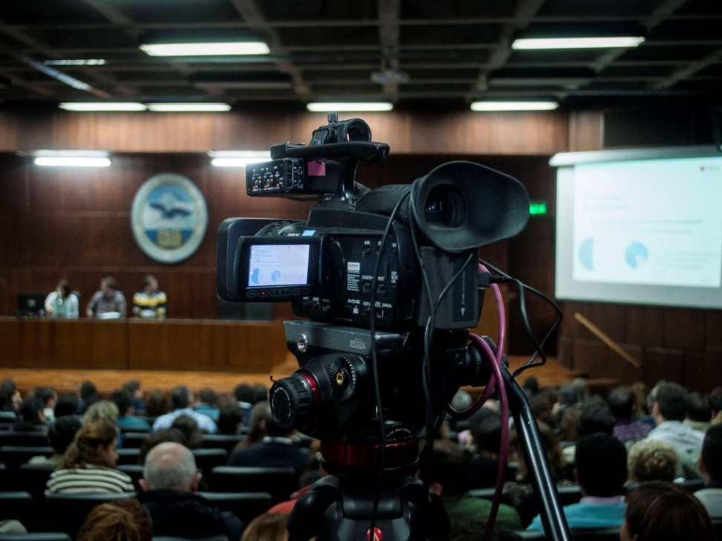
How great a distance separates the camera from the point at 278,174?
1.55 m

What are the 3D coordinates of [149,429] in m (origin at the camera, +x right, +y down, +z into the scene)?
(-1.40, 1.05, 5.01)

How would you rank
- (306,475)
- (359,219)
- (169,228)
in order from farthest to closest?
(169,228) → (306,475) → (359,219)

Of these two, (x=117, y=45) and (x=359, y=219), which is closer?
(x=359, y=219)

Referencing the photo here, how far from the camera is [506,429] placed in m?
1.15

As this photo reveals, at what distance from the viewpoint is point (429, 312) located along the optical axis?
1.29m

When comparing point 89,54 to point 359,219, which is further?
point 89,54

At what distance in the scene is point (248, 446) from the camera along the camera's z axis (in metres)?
4.03

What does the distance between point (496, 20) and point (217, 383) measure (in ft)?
16.0

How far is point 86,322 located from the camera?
939cm

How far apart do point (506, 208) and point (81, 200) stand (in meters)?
10.9

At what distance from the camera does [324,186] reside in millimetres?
1529

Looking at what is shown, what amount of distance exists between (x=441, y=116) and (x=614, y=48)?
10.4ft

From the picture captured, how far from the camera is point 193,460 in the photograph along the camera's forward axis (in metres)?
3.00

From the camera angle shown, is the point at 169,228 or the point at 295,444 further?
the point at 169,228

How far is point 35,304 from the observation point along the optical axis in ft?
31.9

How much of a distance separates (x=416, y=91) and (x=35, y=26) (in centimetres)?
438

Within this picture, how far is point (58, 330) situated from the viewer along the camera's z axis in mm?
9388

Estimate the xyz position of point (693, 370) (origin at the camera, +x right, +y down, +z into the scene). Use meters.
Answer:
(3.80, 1.15, 8.76)

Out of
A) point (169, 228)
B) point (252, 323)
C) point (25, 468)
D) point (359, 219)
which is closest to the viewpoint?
point (359, 219)

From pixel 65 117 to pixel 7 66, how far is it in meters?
2.20

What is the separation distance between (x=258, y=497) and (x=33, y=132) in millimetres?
8750

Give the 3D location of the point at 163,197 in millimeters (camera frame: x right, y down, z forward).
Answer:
(-2901, -1068, 11105)
